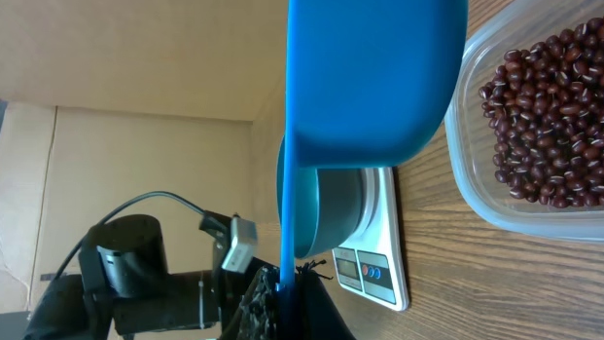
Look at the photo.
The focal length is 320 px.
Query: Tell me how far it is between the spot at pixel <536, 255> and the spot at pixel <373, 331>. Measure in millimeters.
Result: The vector from the spot at pixel <536, 255> to the spot at pixel <373, 331> has a length of 254 mm.
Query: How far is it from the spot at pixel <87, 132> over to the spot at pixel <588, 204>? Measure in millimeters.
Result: distance from the spot at pixel <87, 132> to the spot at pixel <588, 204> is roughly 1143 mm
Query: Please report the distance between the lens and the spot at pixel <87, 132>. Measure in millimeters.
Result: The range from the camera to the spot at pixel <87, 132> is 957 mm.
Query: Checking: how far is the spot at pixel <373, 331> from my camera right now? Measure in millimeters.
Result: The camera is separated from the spot at pixel <373, 331> by 412 mm.
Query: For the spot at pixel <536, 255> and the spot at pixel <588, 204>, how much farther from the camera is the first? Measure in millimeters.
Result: The difference in camera distance, the spot at pixel <536, 255> minus the spot at pixel <588, 204>, is 61 mm.
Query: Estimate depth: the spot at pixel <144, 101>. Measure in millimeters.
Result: The estimated depth of the spot at pixel <144, 101> from the camera is 929 mm.
